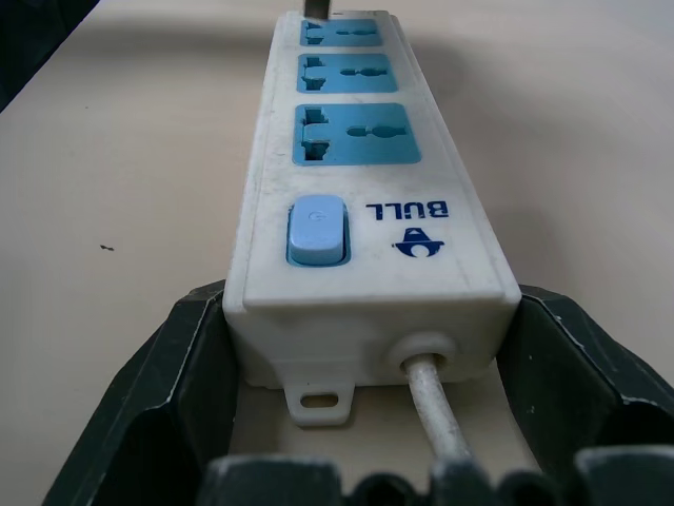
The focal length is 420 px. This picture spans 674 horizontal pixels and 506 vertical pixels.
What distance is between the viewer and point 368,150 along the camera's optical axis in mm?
108

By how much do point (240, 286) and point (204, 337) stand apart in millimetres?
12

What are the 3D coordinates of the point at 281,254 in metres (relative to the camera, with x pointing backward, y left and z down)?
(-0.082, 0.010, 0.000)

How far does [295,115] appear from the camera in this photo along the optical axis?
121 mm

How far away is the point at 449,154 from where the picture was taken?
0.106 meters

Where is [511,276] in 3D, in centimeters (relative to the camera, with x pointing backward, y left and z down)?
(-7.8, -3.4, 0.5)

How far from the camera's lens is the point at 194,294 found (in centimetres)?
8.3

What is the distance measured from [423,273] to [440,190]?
1.03 inches

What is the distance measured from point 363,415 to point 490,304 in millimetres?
43

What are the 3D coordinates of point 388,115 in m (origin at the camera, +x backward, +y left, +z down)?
(-0.120, -0.016, -0.040)

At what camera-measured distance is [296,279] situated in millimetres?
77

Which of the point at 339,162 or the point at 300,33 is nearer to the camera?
the point at 339,162

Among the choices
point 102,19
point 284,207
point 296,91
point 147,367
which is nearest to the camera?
point 147,367

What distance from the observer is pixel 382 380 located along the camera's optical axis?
0.090 metres

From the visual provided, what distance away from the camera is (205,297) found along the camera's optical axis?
7.9 centimetres

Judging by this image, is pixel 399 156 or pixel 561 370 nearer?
pixel 561 370

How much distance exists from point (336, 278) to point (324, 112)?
6.4cm

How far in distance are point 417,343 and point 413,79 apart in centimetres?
9.4

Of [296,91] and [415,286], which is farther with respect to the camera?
[296,91]

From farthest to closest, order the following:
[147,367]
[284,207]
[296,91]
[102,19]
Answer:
[102,19] > [296,91] > [284,207] > [147,367]

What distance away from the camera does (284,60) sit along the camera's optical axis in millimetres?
148

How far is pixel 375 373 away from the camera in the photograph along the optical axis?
88 millimetres
